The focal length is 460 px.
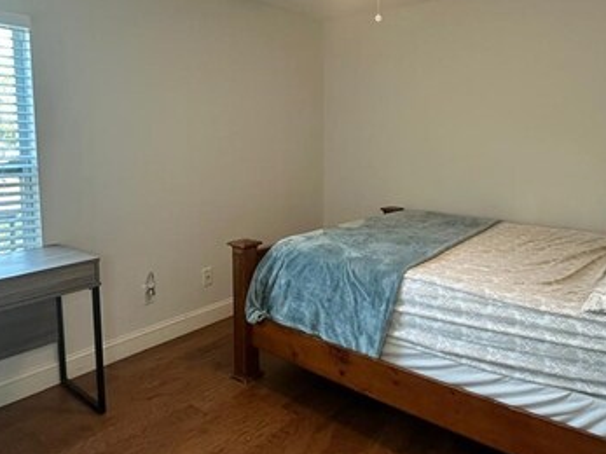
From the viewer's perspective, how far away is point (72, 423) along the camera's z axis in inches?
94.5

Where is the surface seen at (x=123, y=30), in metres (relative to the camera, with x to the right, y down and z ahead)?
(-1.06, -1.18, 2.73)

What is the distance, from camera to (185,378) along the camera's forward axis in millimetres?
2764

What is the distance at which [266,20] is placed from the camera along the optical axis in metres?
3.48

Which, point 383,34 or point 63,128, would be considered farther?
point 383,34

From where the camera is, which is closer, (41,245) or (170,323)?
(41,245)

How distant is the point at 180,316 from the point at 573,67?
3123 mm

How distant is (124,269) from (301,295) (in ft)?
4.14

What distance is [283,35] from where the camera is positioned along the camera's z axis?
12.0 feet

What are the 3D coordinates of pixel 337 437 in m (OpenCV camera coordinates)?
(0.17, 0.95, 2.22)

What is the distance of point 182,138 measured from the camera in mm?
3126

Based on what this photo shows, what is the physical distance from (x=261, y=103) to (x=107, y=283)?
169cm

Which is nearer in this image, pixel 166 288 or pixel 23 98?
pixel 23 98

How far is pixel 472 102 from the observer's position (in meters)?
3.25

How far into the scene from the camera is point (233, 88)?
3.36 m

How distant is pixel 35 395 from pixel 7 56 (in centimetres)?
177

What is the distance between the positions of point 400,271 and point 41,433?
1815 millimetres

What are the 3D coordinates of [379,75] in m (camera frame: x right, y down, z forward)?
(0.66, -1.29, 3.72)

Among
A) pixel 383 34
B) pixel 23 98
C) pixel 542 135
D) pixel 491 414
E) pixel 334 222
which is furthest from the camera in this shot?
pixel 334 222

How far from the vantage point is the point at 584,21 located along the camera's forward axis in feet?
8.78

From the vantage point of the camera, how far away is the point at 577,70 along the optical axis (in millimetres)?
2759

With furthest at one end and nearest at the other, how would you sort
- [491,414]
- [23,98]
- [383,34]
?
[383,34] > [23,98] > [491,414]

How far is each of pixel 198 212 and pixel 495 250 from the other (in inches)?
78.6
